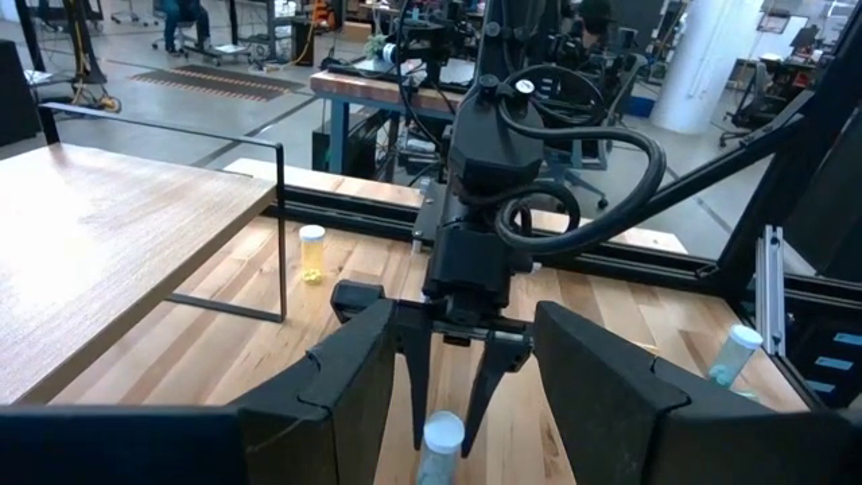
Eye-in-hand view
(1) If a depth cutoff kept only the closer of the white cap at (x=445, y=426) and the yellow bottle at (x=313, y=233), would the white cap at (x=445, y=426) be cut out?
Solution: no
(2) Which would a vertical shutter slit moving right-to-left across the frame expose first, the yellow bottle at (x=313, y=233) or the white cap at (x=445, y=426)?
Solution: the white cap
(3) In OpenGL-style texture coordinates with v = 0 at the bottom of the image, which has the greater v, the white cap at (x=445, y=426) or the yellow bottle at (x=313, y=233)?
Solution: the yellow bottle
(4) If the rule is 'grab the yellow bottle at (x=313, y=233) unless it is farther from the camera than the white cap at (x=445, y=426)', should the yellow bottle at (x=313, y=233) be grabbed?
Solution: no
